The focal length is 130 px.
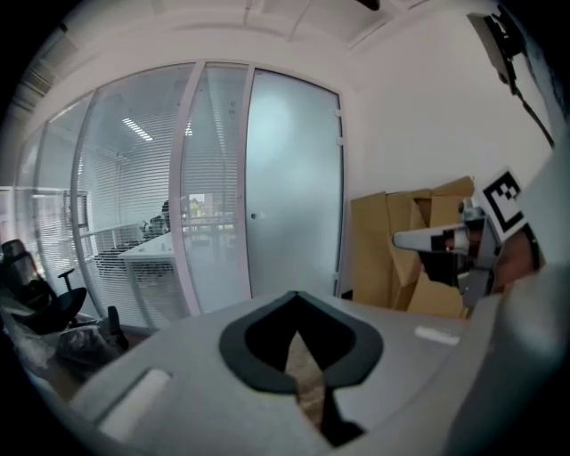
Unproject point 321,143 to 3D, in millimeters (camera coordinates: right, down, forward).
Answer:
(259, -683, 992)

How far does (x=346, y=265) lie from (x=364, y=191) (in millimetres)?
719

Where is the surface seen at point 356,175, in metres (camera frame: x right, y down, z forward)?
(0.613, -0.471, 1.111)

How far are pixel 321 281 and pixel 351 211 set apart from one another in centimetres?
69.5

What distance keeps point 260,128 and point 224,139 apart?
263mm

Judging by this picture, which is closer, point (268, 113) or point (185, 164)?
point (185, 164)

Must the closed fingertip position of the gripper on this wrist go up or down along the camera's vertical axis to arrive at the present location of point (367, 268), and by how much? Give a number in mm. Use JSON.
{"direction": "down", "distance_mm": 241}

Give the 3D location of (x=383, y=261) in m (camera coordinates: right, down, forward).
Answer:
(0.607, 0.228, 0.753)

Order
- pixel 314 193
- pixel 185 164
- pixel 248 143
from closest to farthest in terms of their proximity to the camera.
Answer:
pixel 185 164, pixel 248 143, pixel 314 193

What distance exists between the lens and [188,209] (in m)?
0.714

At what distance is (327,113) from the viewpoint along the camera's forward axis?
38.19 inches

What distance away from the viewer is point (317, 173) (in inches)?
40.05

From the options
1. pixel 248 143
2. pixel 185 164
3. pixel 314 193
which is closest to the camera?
pixel 185 164

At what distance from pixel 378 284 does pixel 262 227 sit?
2.893ft

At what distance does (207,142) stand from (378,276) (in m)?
1.404

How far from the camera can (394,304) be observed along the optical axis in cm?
62.0

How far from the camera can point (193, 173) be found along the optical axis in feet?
2.266

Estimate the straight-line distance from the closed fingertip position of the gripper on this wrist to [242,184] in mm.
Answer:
833

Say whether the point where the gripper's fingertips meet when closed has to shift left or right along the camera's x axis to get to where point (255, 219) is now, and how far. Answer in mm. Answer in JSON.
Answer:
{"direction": "left", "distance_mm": 244}

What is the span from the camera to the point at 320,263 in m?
1.149

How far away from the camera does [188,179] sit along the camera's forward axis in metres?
0.684

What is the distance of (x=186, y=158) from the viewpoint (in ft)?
2.141

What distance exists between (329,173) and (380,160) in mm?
460

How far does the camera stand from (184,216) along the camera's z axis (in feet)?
2.329

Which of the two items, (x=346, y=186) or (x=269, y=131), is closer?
(x=269, y=131)

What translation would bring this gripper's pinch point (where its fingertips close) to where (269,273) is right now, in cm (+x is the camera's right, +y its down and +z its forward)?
(-16.4, 31.3, 88.2)

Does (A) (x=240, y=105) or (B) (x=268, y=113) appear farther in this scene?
(B) (x=268, y=113)
